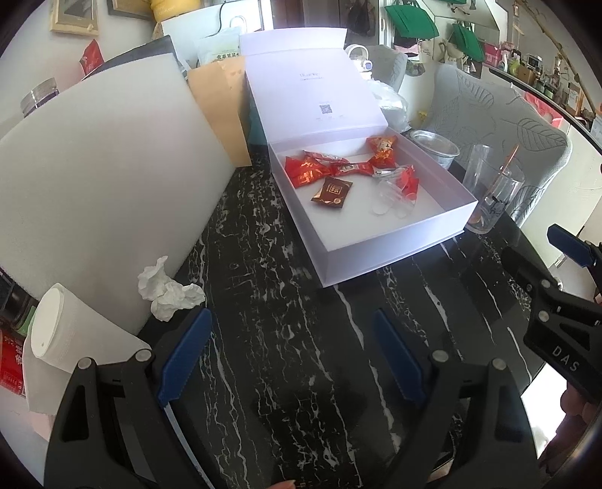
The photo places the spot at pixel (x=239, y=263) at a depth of 26.5 centimeters.
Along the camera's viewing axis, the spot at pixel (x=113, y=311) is 16.8 centimeters out.
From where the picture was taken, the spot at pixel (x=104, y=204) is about 15.6 centimeters away.
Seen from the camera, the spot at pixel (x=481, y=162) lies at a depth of 19.9 centimeters.
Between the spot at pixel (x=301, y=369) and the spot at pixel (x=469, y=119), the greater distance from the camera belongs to the spot at pixel (x=469, y=119).
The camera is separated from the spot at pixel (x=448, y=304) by 20.6 centimeters.
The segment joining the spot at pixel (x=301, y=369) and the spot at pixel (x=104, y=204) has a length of 23.5 centimeters.
